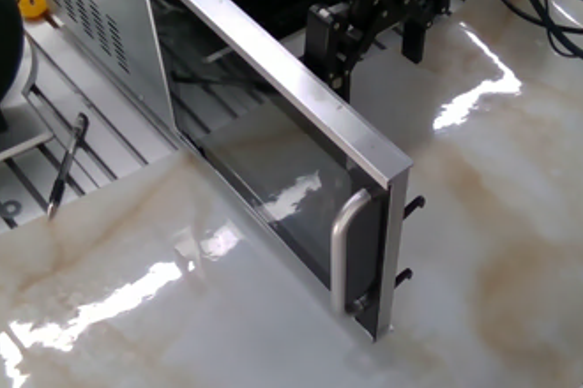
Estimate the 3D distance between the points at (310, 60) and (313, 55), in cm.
0.5
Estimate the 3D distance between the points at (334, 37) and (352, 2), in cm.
3.1
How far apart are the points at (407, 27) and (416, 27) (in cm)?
1.1
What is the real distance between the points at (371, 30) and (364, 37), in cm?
0.8
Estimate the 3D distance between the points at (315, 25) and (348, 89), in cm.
7.6
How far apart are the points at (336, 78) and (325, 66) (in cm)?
3.1
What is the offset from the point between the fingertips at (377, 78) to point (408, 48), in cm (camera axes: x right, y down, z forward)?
3.0, -3.0, 1.1
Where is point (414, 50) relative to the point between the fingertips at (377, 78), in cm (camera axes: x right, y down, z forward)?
3.4, -2.7, 0.6
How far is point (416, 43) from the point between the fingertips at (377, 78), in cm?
4.8
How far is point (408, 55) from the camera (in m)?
0.761
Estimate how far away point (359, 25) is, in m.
0.665
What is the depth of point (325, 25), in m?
0.635
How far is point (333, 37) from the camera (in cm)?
64.5
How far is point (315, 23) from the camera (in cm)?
64.5
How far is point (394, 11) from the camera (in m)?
0.681
